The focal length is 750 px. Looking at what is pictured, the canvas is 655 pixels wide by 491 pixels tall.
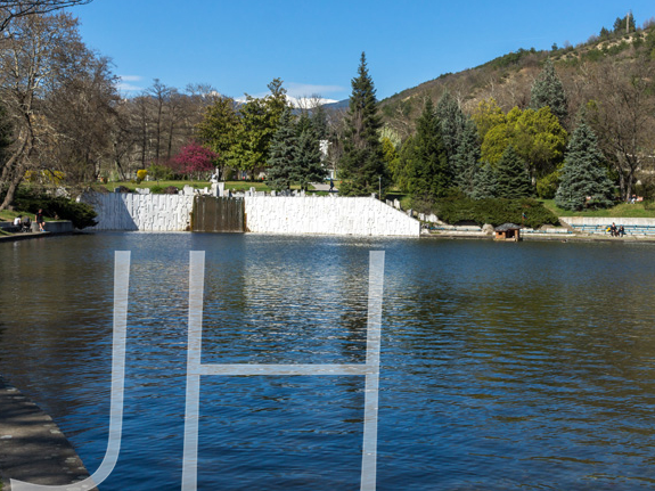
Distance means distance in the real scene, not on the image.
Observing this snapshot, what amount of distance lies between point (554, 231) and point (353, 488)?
54.3 m

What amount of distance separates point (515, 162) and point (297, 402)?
58.9 m

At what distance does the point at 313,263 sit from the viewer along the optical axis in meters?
32.5

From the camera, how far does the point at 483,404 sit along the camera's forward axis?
9716 millimetres

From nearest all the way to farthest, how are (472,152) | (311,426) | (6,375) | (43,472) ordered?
(43,472), (311,426), (6,375), (472,152)

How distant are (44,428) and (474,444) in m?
4.30

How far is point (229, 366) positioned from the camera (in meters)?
11.9

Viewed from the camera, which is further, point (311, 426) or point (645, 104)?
point (645, 104)

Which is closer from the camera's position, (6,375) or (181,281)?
(6,375)

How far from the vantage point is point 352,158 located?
74.0 m

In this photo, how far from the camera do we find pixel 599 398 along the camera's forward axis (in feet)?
32.9

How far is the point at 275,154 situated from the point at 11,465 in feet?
229

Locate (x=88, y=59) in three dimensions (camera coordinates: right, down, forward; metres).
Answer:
(-16.24, -12.69, 52.56)

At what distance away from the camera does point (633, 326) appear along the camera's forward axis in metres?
16.2

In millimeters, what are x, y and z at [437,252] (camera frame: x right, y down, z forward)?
(6213, 382, 41803)

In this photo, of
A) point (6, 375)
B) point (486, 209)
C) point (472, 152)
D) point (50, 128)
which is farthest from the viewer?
point (472, 152)

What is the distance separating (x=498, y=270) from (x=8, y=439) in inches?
996

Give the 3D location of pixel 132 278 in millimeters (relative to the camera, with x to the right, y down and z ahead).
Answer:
(-6298, 1067, 25066)

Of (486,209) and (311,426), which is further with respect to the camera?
(486,209)

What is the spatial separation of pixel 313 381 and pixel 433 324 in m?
5.94

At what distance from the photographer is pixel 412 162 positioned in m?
72.1

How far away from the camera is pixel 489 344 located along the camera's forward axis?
46.1 ft

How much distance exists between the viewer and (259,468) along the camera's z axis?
23.9ft
